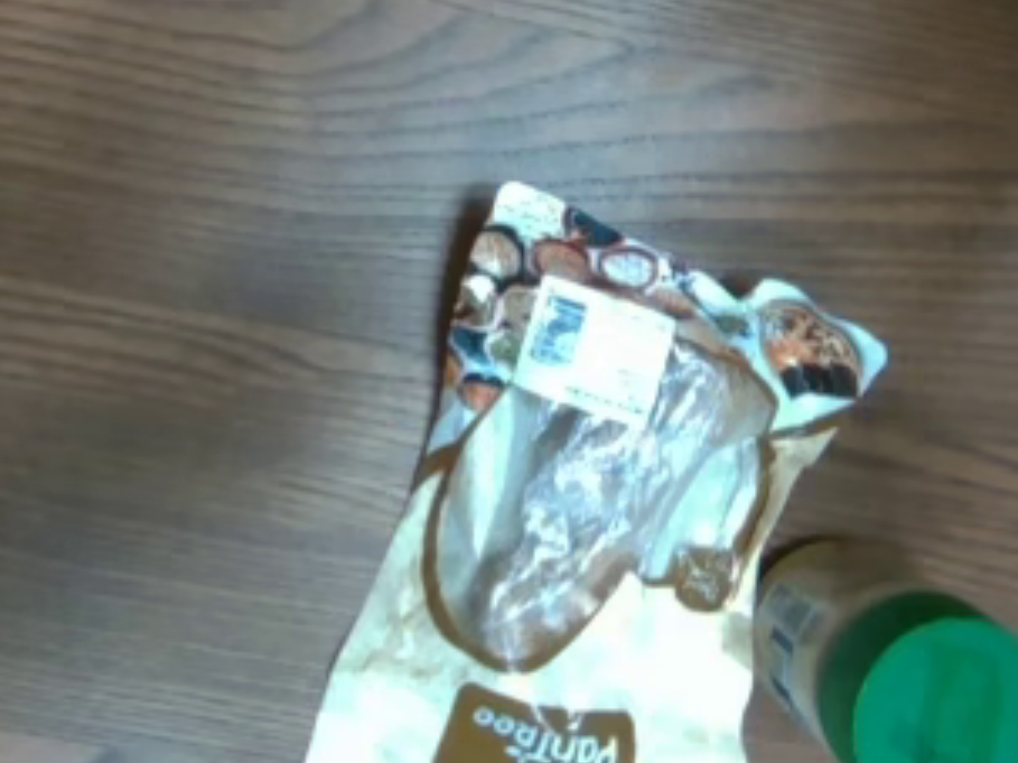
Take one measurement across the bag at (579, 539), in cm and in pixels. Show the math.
Physical span: about 12.9 cm
Endpoints: (418, 486), (749, 596)
Span in the image = sqrt((749 - 418)^2 + (596 - 486)^2) = 349 px
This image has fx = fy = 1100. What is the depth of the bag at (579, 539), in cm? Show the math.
Depth = focal length * physical span / span in the image = 1100 * 12.9 / 349 = 40.7 cm
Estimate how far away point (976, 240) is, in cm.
41.1
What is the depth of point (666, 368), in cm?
37.0
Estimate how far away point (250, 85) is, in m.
0.387
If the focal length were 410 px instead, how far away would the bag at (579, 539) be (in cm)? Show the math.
Depth = focal length * physical span / span in the image = 410 * 12.9 / 349 = 15.2 cm
